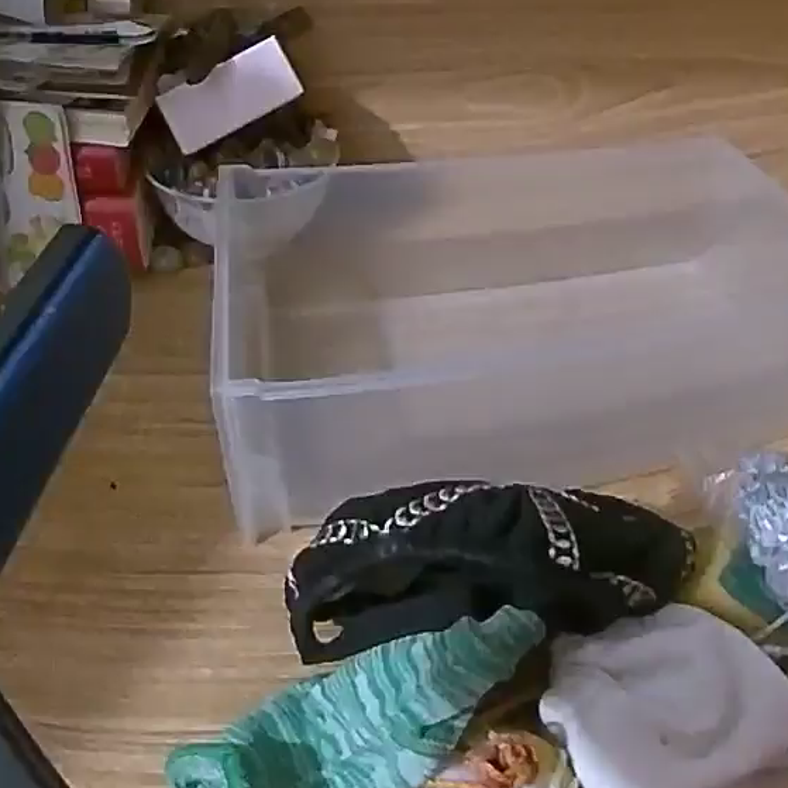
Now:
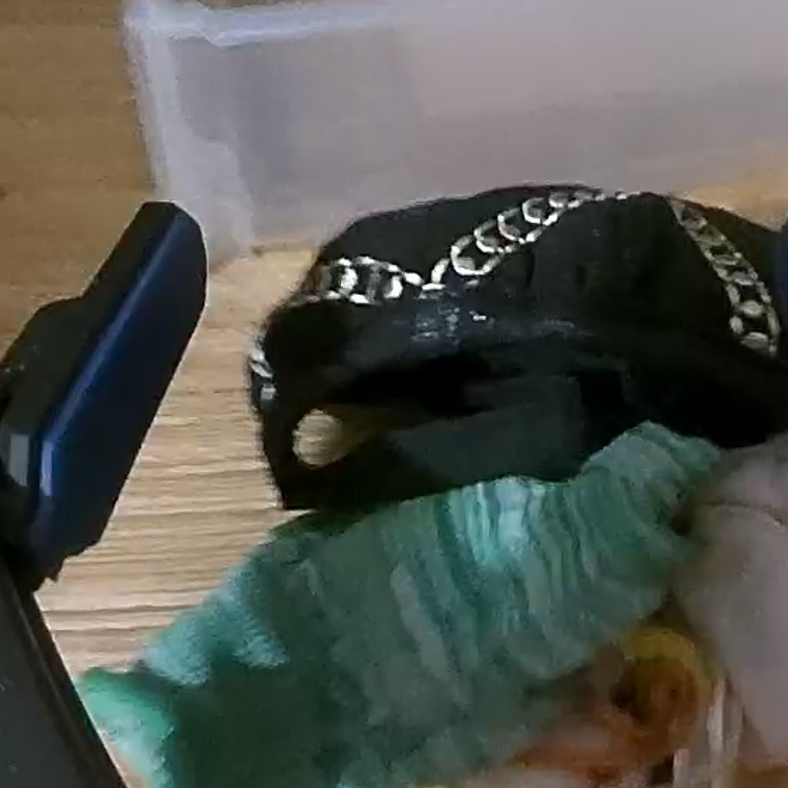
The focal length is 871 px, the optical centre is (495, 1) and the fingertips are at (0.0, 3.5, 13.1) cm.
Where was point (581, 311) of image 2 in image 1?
[466, 545]
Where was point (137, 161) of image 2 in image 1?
[213, 467]
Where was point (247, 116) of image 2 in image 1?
[286, 439]
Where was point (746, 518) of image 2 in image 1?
[586, 672]
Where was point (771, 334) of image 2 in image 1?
[574, 557]
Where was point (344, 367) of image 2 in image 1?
[336, 576]
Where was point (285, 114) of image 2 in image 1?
[314, 441]
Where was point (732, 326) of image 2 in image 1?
[550, 553]
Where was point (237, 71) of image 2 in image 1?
[279, 413]
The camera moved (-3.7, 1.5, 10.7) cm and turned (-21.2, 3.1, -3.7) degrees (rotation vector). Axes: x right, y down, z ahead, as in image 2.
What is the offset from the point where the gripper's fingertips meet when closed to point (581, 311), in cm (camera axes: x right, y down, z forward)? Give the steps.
Same point in image 1: (466, 545)
Lens distortion: too large to triangulate
Depth by eye ≈ 11.0 cm
Right of the camera ≈ 1.1 cm
Down from the camera ≈ 4.1 cm
Offset = (right, down, depth) − fingertips = (1.1, 4.1, 11.0) − (0.0, 3.5, 13.1) = (1.1, 0.6, -2.1) cm
Would the fingertips close on that exact spot? yes
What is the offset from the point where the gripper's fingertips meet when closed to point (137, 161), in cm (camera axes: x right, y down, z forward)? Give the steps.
Same point in image 1: (213, 467)
Lens distortion: too large to triangulate
Depth by eye ≈ 21.6 cm
Right of the camera ≈ -9.6 cm
Down from the camera ≈ 4.3 cm
Offset = (right, down, depth) − fingertips = (-9.6, 4.3, 21.6) − (0.0, 3.5, 13.1) = (-9.6, 0.8, 8.5) cm
Would the fingertips close on that exact spot? no
